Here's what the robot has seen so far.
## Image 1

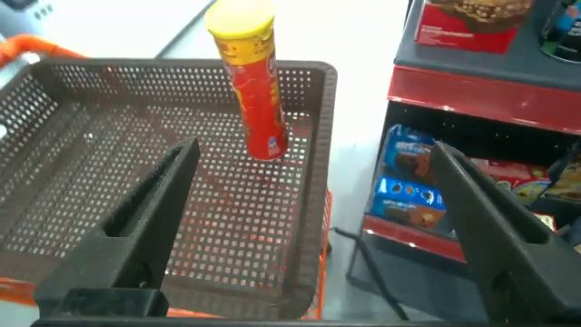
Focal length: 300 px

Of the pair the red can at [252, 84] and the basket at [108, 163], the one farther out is the basket.
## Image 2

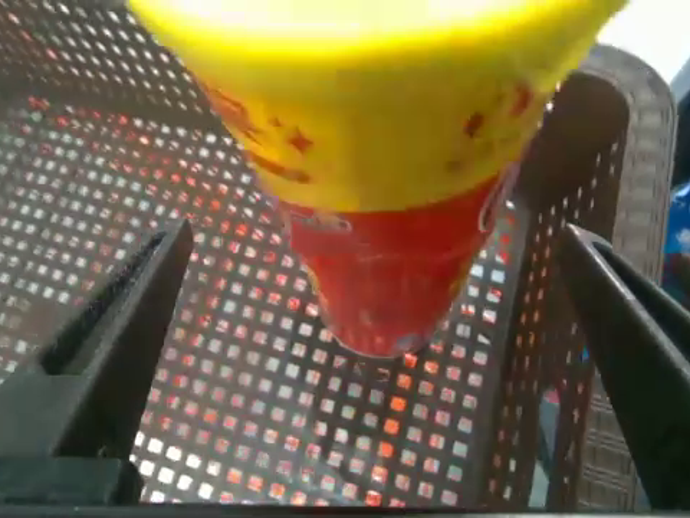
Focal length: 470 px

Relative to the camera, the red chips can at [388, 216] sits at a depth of 7 cm.
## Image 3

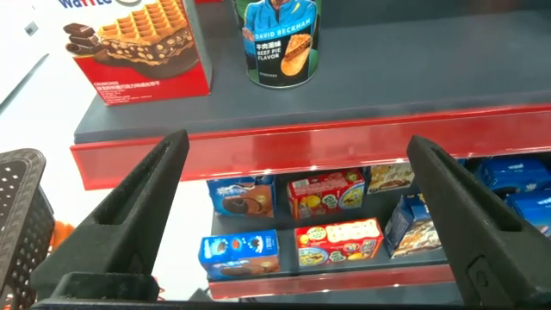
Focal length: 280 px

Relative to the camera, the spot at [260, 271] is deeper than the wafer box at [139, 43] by 32 cm.
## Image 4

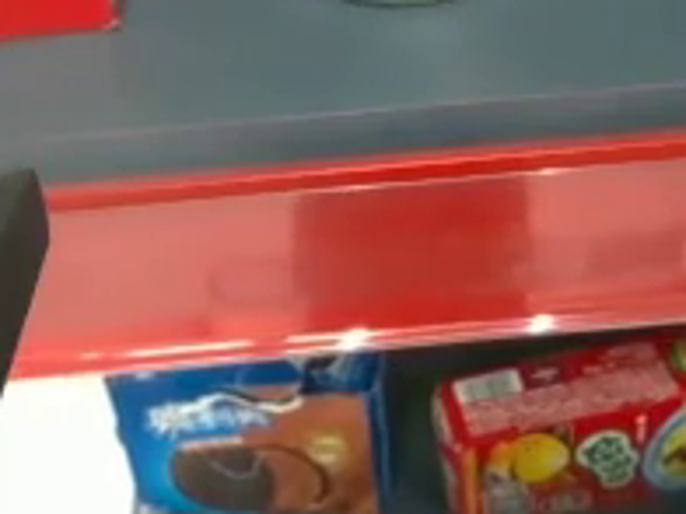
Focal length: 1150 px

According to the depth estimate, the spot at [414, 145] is 22 cm from the camera.
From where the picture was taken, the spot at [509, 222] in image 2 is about 25 cm away.
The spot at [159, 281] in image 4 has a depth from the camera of 22 cm.
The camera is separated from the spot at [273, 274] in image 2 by 25 cm.
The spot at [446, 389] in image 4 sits 56 cm from the camera.
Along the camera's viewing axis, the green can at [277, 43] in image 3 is 21 cm out.
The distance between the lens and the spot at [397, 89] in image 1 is 35 cm.
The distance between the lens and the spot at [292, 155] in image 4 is 22 cm.
